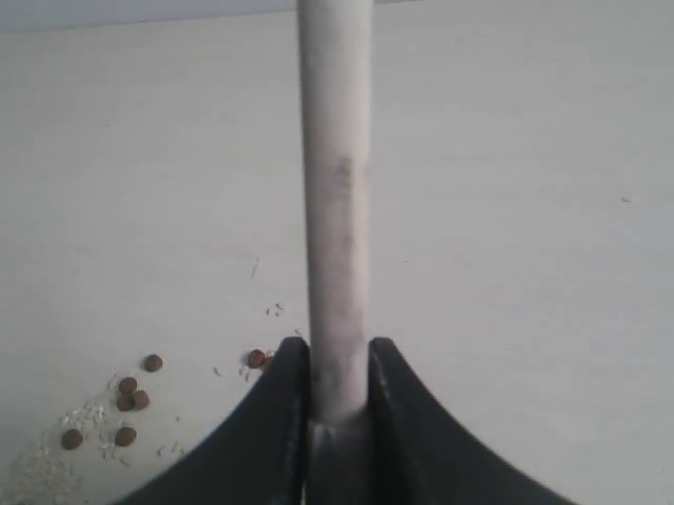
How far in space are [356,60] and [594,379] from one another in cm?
18.7

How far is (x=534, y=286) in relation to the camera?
237 mm

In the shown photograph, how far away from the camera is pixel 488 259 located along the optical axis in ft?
0.824

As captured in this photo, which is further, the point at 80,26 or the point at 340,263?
the point at 80,26

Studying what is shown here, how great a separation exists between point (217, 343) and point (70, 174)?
0.185m

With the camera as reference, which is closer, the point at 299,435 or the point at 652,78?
the point at 299,435

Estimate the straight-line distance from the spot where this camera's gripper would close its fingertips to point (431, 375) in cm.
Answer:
10.8

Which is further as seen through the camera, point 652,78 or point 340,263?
point 652,78

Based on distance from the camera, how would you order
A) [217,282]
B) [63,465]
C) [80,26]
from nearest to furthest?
[63,465], [217,282], [80,26]

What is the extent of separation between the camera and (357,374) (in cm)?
8.7

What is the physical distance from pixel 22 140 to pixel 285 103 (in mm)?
197

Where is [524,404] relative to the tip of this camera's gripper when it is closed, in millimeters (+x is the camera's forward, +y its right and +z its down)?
(84, 72, 33)

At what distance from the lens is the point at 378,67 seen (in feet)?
1.230

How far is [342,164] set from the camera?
74 millimetres

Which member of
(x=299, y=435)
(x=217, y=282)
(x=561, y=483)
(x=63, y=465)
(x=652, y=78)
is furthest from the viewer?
(x=652, y=78)

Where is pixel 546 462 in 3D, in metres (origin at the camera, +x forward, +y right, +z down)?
(0.189, 0.076, 0.083)

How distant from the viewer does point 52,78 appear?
0.441 metres

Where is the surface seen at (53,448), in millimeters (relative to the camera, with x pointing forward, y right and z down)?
(223, -120, 92)

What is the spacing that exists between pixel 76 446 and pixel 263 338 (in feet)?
0.291

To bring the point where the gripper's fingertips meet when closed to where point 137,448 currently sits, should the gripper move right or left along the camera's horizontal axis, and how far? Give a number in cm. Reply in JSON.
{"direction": "left", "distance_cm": 8.3}

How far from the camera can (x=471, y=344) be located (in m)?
0.224

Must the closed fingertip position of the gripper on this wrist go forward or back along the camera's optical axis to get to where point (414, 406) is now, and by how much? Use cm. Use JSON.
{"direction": "back", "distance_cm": 3.4}

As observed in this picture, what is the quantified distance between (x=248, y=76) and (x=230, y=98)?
0.028m

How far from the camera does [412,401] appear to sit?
8.8 cm

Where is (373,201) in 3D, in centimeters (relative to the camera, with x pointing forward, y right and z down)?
(28.9, 2.1, -1.7)

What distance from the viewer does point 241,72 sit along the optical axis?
401 millimetres

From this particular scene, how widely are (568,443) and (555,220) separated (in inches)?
4.35
